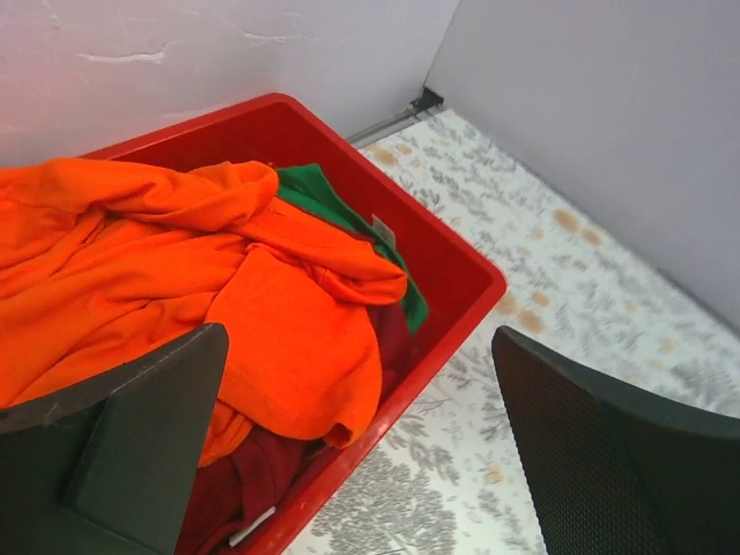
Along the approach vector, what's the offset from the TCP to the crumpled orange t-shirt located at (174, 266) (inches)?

~3.3 in

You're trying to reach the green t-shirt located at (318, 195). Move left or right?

Left

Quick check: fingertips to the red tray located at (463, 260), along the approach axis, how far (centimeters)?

~18.5 cm

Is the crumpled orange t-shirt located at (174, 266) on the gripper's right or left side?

Left

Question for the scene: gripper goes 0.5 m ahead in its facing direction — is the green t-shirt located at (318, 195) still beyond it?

No

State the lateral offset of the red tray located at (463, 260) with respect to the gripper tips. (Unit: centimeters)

8.9 cm right

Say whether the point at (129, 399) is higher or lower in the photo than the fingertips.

Lower

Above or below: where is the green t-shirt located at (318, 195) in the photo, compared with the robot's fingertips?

Above

